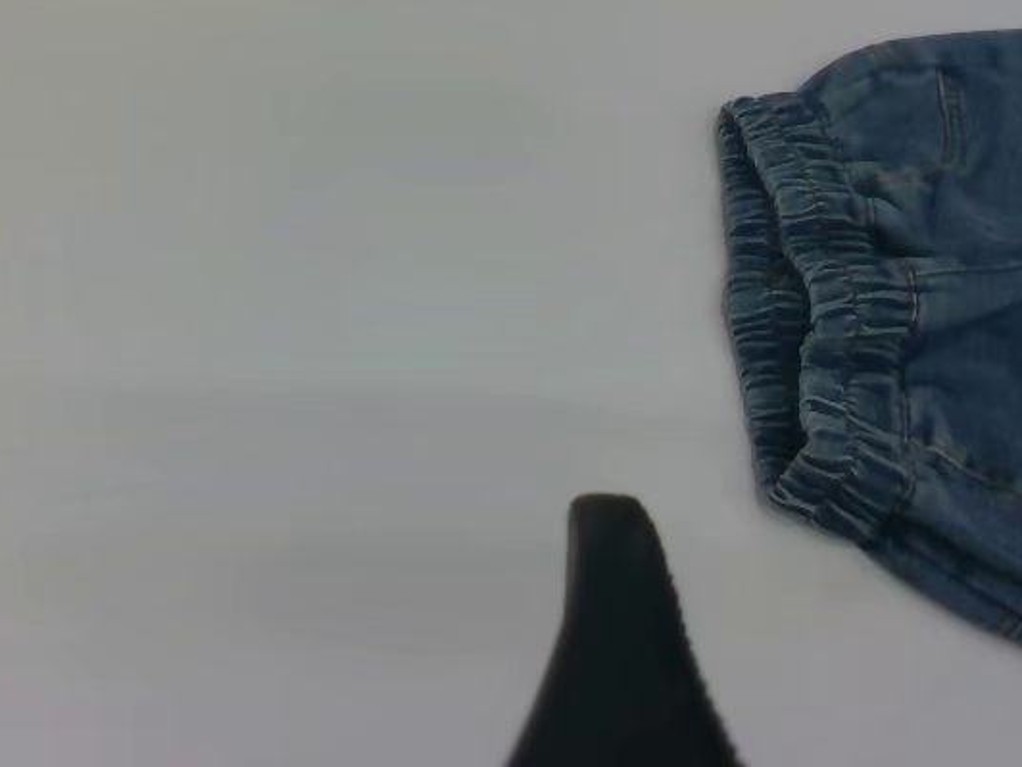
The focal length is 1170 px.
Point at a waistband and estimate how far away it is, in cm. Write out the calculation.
Position in the image: (815, 325)
Opposite edges: (731, 323), (915, 315)
Apparent size = √((915 − 731)² + (323 − 315)²) = 184 px
Actual size ≈ 7.7 cm
Distance from the camera = focal length × actual size / apparent size = 1170 × 7.7 / 184 = 49.0 cm
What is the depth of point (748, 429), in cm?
50.1
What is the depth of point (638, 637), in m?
0.097
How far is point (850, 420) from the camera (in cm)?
48.4
